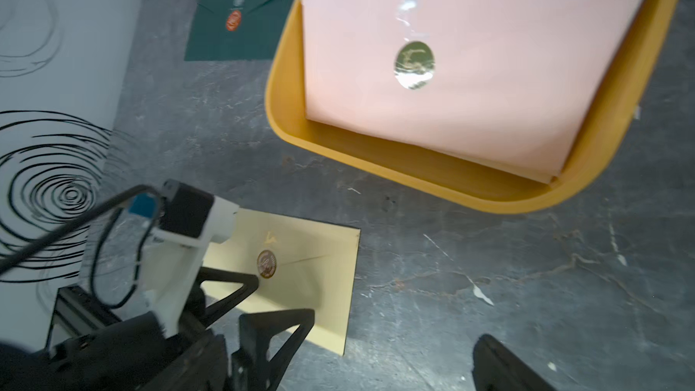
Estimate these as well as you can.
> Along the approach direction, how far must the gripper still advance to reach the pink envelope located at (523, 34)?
0.116m
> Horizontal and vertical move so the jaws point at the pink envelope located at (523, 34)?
Right: 0.102m, up: 0.102m
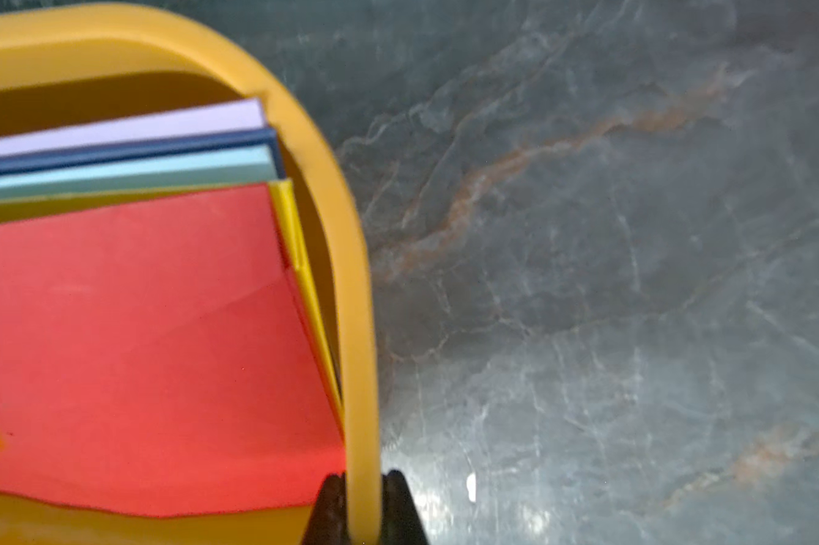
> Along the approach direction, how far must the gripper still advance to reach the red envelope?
0.015m
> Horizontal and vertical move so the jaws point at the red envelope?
Left: 0.069m, up: 0.024m
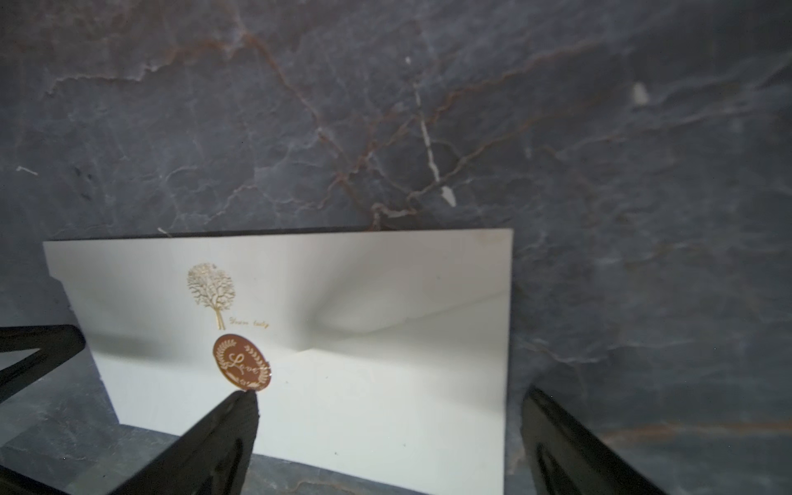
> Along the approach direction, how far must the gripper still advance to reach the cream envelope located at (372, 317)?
0.018m
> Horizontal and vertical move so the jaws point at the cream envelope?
Left: 0.007m, up: 0.020m
